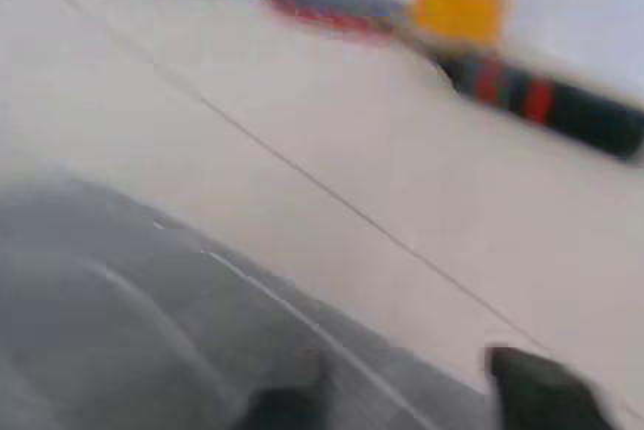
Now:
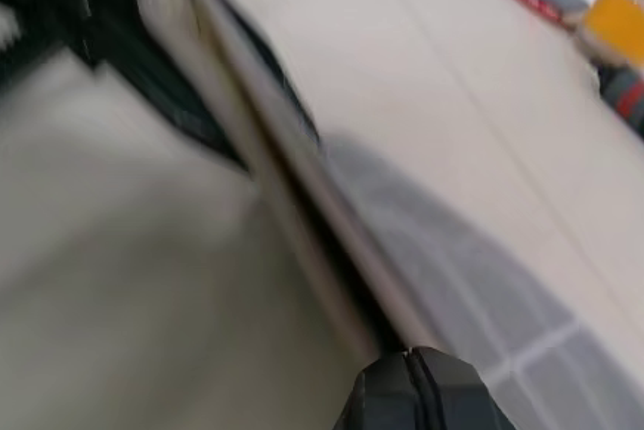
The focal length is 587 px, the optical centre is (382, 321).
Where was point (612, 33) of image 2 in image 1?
[443, 23]
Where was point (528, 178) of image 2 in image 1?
[396, 228]
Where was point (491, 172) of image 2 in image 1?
[347, 244]
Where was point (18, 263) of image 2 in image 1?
out of view
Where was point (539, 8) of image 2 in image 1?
[362, 29]
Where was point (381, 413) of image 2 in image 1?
on the gripper
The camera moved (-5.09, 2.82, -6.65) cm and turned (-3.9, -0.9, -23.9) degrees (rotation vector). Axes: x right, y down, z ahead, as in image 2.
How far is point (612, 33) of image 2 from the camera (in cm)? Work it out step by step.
Same point in image 1: (443, 23)
Lens distortion: small
Corrected for the turn = (443, 23) rotated by (3.9, 0.9, 23.9) degrees = (583, 26)
Disparity in x = 583 − 612 = -29 px
Pixels from centre = 583 − 382 = 201 px
Depth = (focal length × move right − pixels from centre × move ahead) / disparity = (587 × (-5.09) − 201 × (-6.65)) / (-29) = (-2987.83 − (-1336.65)) / (-29) = -1651.18 / (-29) = 56.9 cm
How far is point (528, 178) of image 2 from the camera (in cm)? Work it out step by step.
Same point in image 1: (396, 228)
Lens distortion: small
Corrected for the turn = (396, 228) rotated by (3.9, 0.9, 23.9) degrees = (450, 203)
Disparity in x = 450 − 528 = -78 px
Pixels from centre = 450 − 382 = 68 px
Depth = (focal length × move right − pixels from centre × move ahead) / disparity = (587 × (-5.09) − 68 × (-6.65)) / (-78) = (-2987.83 − (-452.2)) / (-78) = -2535.63 / (-78) = 32.5 cm
